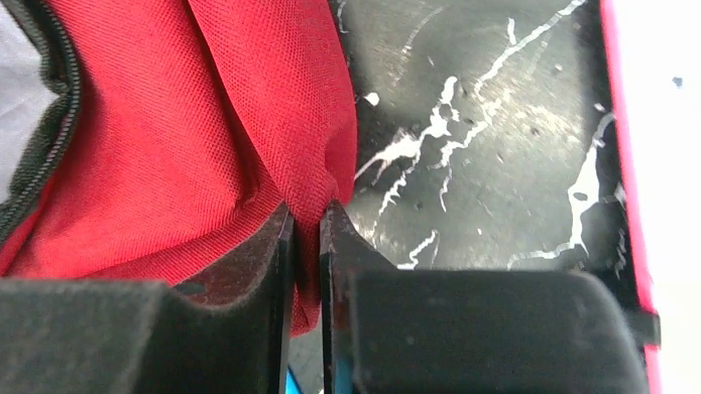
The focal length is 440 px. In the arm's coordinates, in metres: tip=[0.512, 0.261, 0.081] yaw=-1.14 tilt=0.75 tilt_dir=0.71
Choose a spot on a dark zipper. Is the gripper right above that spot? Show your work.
Dark zipper: pixel (54, 112)
Where the gripper would land: (344, 175)
Gap right in the picture ≈ -0.105 m
Gap up in the picture ≈ 0.032 m
Picture right, in the arm's axes = (cos(yaw), sin(yaw)) = (cos(-1.14), sin(-1.14)) = (0.418, -0.909)
Picture up, in the arm's axes = (-sin(yaw), cos(yaw)) = (0.909, 0.418)
Move = gap right · picture right + gap up · picture up = -0.105 · (0.418, -0.909) + 0.032 · (0.909, 0.418) = (-0.015, 0.109) m
Target = tip + move = (0.512, 0.261) + (-0.015, 0.109) = (0.497, 0.370) m
Distance to move = √((-0.015)² + 0.109²) = 0.110 m
Lined up (within 0.02 m)? 0.110 ≥ 0.02, so no
